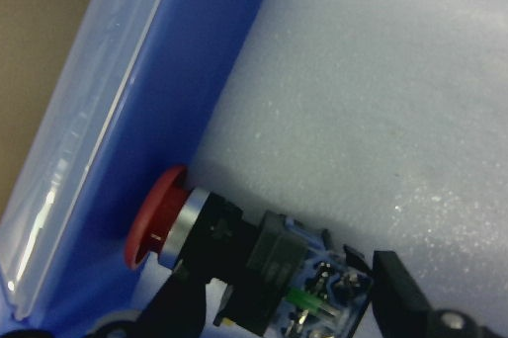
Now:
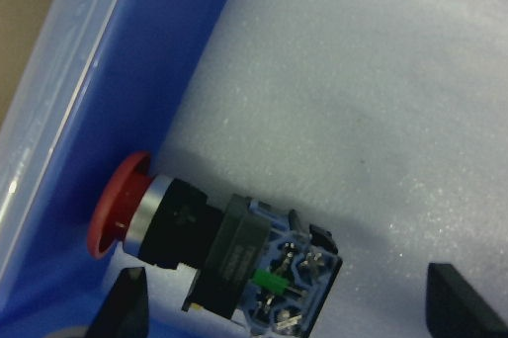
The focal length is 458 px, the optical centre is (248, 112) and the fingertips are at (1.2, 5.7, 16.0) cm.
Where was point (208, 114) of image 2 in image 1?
[239, 127]
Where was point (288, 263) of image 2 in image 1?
[323, 283]
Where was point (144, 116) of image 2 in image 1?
[178, 129]
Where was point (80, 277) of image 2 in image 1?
[114, 290]
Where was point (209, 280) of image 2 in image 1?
[242, 295]
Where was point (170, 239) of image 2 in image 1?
[207, 253]
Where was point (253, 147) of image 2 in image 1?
[285, 161]
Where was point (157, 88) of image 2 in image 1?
[191, 102]
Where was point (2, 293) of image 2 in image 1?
[38, 309]
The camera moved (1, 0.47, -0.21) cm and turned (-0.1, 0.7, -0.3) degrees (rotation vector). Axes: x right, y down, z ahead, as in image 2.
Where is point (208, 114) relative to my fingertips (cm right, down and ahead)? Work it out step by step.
Same point in image 1: (239, 127)
Lens distortion: small
Corrected for the turn = (239, 127) rotated by (0.1, -0.7, 0.3) degrees = (233, 126)
Disparity in x = 233 − 208 = 25 px
Pixels from centre = 233 − 248 = -15 px
Depth = (focal length × move right − pixels from centre × move ahead) / disparity = (458 × 1 − (-15) × (-0.21)) / 25 = (458 − 3.15) / 25 = 454.85 / 25 = 18.2 cm
Right of the camera = (x − centre x) × depth / focal length = (208 − 248) × 18.2 / 458 = -1.6 cm
Down from the camera = (y − centre y) × depth / focal length = (114 − 112) × 18.2 / 458 = 0.1 cm
From the fingertips = (right, down, depth) − fingertips = (-1.6, 0.1, 18.2) − (1.2, 5.7, 16.0) = (-2.8, -5.6, 2.2) cm
Between the fingers? no
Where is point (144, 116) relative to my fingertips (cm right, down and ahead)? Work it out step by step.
Same point in image 1: (178, 129)
Lens distortion: small
Corrected for the turn = (178, 129) rotated by (0.1, -0.7, 0.3) degrees = (172, 128)
Disparity in x = 172 − 144 = 28 px
Pixels from centre = 172 − 248 = -76 px
Depth = (focal length × move right − pixels from centre × move ahead) / disparity = (458 × 1 − (-76) × (-0.21)) / 28 = (458 − 15.96) / 28 = 442.04 / 28 = 15.8 cm
Right of the camera = (x − centre x) × depth / focal length = (144 − 248) × 15.8 / 458 = -3.6 cm
Down from the camera = (y − centre y) × depth / focal length = (116 − 112) × 15.8 / 458 = 0.1 cm
From the fingertips = (right, down, depth) − fingertips = (-3.6, 0.1, 15.8) − (1.2, 5.7, 16.0) = (-4.8, -5.6, -0.2) cm
Between the fingers? no
